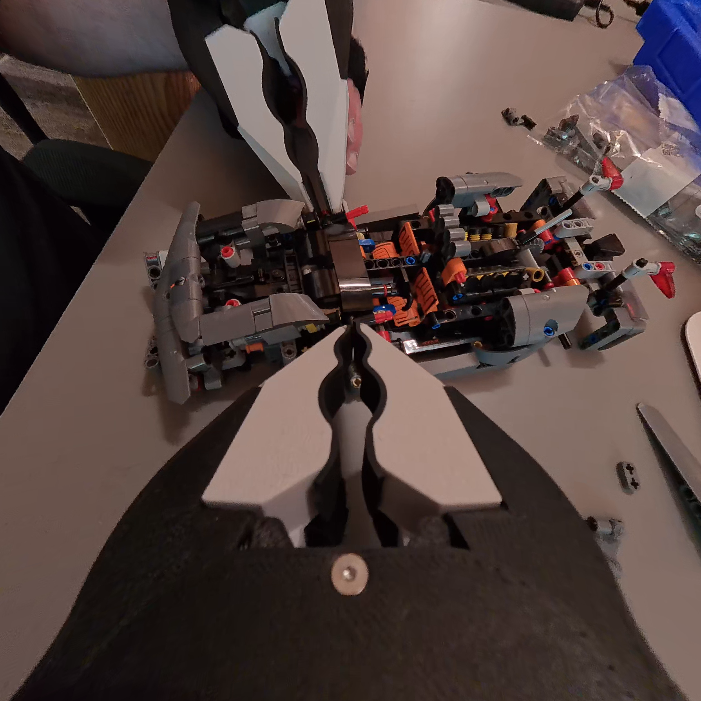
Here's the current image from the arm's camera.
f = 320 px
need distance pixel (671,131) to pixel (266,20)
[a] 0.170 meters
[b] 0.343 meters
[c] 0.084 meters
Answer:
[b] 0.343 meters
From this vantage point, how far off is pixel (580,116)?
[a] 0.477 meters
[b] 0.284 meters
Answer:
[b] 0.284 meters
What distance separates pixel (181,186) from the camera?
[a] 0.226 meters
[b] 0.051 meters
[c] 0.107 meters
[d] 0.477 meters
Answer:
[a] 0.226 meters
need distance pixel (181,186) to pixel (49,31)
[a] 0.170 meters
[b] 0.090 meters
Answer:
[a] 0.170 meters
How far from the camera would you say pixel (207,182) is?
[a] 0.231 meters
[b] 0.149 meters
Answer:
[a] 0.231 meters
